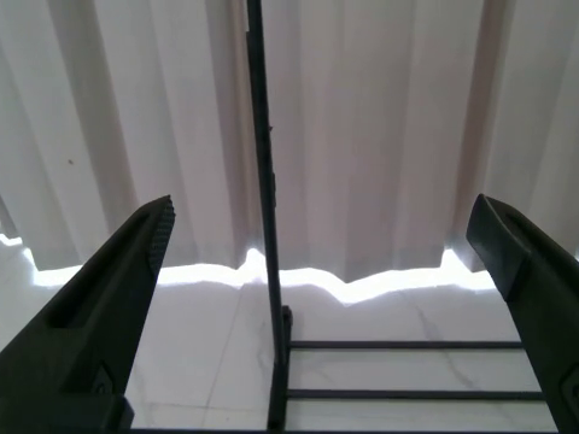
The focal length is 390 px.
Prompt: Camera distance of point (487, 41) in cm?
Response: 91.1 centimetres

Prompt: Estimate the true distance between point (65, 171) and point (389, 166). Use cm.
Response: 90.2 centimetres

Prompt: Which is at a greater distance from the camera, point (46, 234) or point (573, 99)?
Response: point (46, 234)

